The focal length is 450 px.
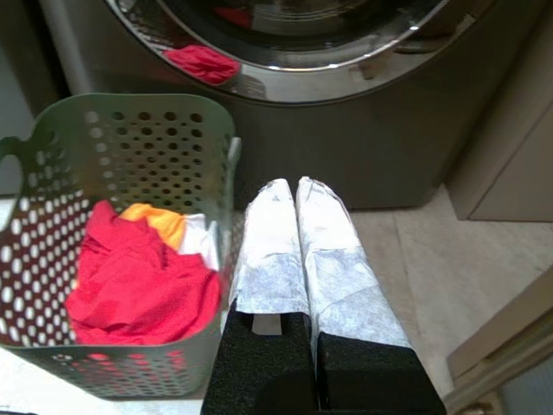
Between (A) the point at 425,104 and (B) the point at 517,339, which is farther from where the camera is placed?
(A) the point at 425,104

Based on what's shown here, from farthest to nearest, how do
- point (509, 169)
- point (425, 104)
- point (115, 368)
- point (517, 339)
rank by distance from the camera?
point (509, 169) > point (425, 104) > point (517, 339) > point (115, 368)

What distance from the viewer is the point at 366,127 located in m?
0.731

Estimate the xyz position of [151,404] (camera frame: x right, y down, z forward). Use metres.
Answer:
(-0.193, 0.301, 0.681)

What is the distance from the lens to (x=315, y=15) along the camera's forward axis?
1.896 feet

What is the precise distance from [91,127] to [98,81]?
6.9 centimetres

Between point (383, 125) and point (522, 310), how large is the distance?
335 mm

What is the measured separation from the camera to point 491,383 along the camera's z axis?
529 millimetres

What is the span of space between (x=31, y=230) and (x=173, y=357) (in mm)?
268

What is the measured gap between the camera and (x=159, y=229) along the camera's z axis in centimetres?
77.8

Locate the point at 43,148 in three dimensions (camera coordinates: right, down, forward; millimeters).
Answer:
(-322, -82, 606)

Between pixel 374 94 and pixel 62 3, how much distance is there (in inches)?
17.54

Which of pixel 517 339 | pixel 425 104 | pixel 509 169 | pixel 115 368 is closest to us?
pixel 115 368

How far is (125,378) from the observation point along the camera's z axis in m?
0.548

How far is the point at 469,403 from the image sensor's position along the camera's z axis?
22.94 inches

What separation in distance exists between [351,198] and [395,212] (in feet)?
0.380

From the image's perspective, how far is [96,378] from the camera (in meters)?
0.549

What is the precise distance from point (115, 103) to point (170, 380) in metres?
0.396

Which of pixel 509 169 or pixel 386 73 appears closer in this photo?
pixel 386 73

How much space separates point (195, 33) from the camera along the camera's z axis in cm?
57.5

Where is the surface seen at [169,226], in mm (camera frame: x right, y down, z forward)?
(-190, 32, 793)

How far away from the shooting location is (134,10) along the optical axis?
559mm

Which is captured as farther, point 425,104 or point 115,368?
point 425,104
